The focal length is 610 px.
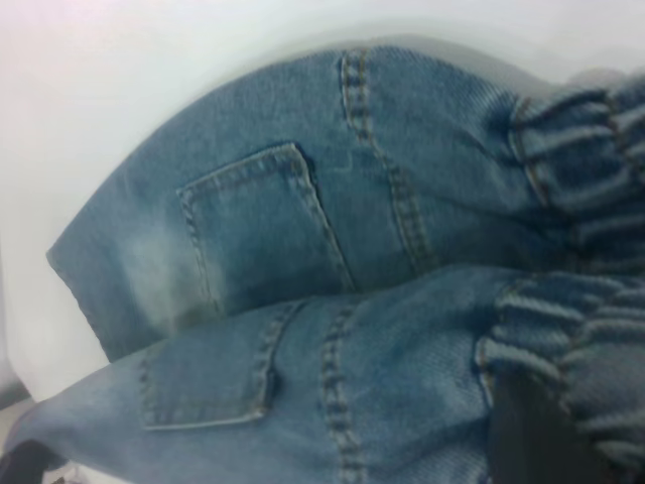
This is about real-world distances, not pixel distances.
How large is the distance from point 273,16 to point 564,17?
10.3 cm

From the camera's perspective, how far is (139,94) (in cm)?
30.2

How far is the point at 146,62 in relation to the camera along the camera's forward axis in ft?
0.935

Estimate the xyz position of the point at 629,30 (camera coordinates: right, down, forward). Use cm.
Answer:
(7.3, -5.1, 14.5)

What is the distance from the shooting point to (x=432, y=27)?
0.178 m

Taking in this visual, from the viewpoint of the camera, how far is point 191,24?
0.251 meters

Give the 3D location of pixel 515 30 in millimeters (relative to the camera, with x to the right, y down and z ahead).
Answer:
(52, -57, 163)

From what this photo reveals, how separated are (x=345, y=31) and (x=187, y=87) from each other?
0.321 ft

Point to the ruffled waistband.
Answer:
(574, 344)

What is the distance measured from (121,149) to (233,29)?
135 mm

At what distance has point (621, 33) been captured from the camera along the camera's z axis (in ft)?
0.479

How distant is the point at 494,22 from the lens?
0.166 meters

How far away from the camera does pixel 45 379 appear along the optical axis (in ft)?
2.557

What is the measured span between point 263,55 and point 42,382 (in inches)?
27.79

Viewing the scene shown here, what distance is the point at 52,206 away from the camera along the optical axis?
461mm
